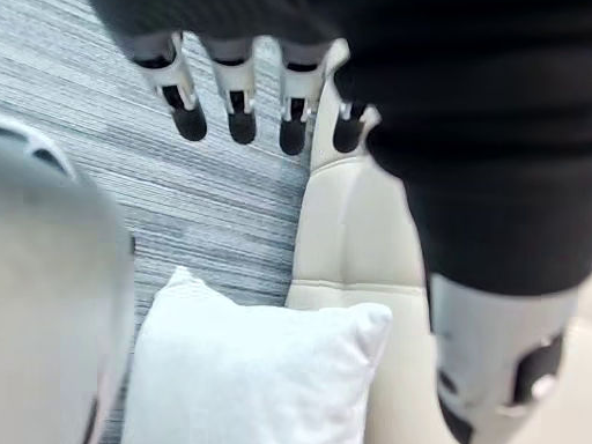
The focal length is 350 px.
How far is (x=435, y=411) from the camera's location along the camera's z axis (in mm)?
297

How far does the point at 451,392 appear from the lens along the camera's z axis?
73 mm

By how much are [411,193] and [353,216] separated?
0.416m

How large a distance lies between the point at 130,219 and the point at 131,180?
56mm

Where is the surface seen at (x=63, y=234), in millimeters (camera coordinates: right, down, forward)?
(-94, 5, 140)

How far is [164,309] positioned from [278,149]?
1.054ft

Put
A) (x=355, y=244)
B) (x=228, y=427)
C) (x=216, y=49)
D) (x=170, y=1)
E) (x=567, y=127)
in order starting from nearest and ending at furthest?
1. (x=567, y=127)
2. (x=170, y=1)
3. (x=216, y=49)
4. (x=228, y=427)
5. (x=355, y=244)

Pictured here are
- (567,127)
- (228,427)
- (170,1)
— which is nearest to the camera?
(567,127)

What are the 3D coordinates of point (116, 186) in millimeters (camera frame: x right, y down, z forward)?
(-256, -50, 492)

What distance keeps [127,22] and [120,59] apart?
52.3cm

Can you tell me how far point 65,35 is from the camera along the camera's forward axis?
1.570 ft

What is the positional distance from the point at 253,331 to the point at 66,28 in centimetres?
48.9

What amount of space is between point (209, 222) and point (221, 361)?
262 mm

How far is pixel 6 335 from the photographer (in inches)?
4.42

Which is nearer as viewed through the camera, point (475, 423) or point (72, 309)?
point (475, 423)

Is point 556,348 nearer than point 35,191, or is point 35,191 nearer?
point 556,348

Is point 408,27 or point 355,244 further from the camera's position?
point 355,244

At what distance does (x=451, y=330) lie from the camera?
0.068m

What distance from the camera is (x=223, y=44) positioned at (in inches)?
4.07

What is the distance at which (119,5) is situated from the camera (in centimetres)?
7.0

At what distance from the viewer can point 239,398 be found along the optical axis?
0.983 feet

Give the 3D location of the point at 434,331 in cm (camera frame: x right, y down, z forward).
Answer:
(2.8, 2.3, 7.3)

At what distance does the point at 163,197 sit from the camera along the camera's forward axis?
520mm
